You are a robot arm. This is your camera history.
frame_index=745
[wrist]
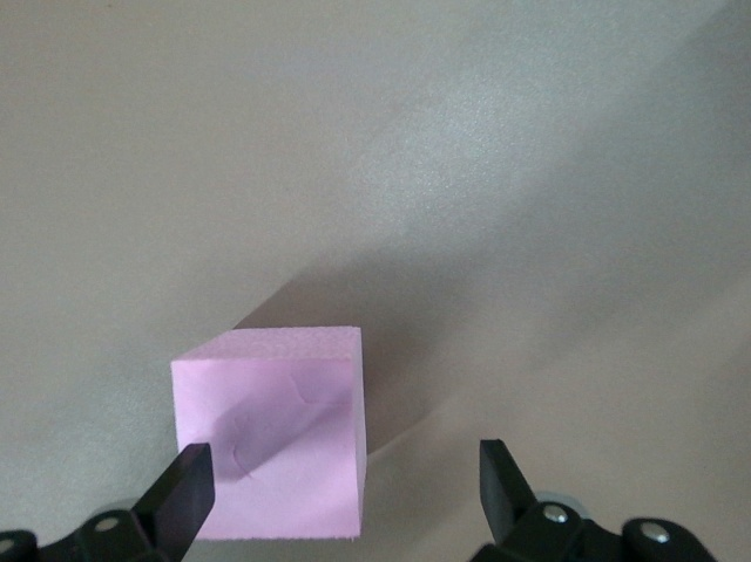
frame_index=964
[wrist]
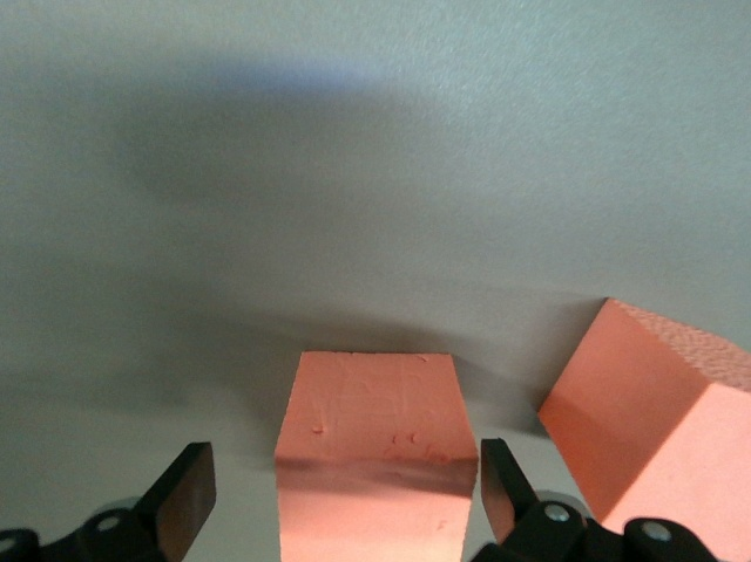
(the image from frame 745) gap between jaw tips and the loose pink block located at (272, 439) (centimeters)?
3
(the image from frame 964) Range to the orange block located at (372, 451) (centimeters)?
14
